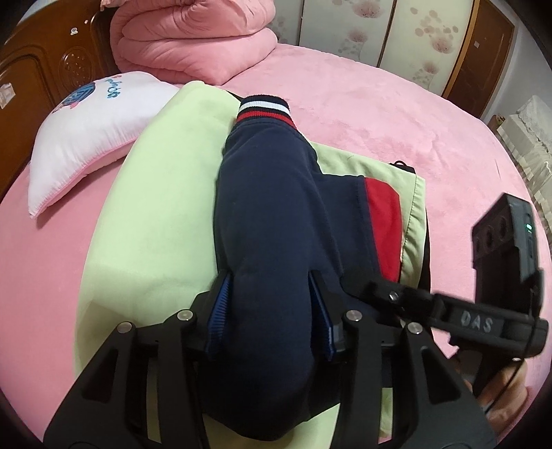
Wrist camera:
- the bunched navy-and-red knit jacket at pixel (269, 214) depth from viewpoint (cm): 12.2
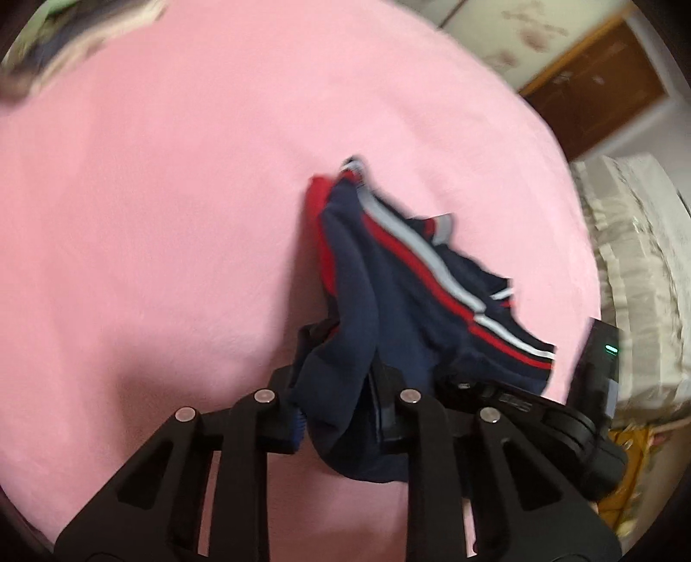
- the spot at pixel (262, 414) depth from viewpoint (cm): 7.5
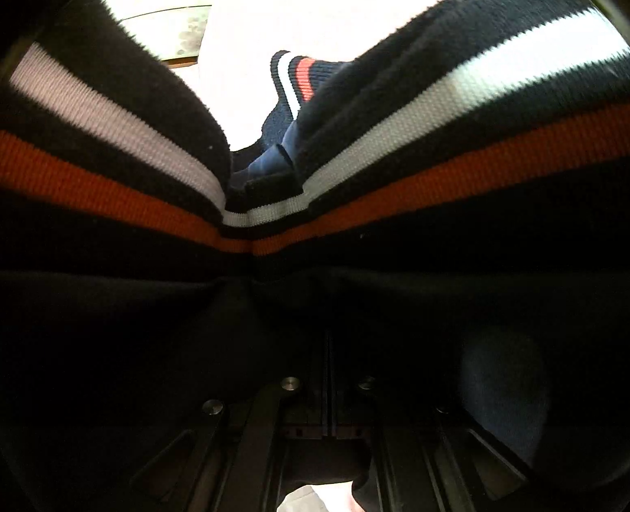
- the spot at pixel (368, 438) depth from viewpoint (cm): 6.1
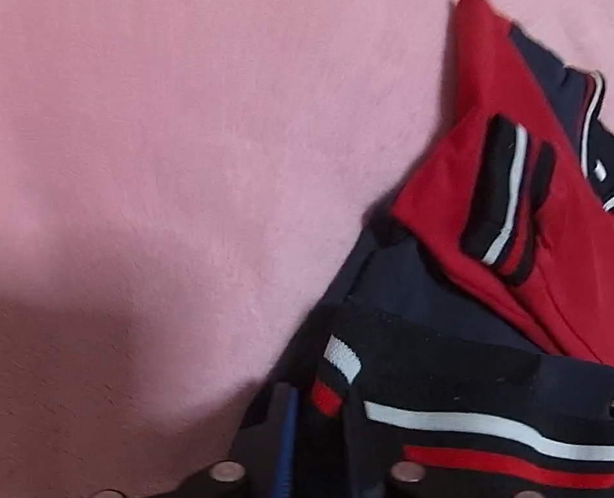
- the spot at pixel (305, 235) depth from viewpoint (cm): 15.9
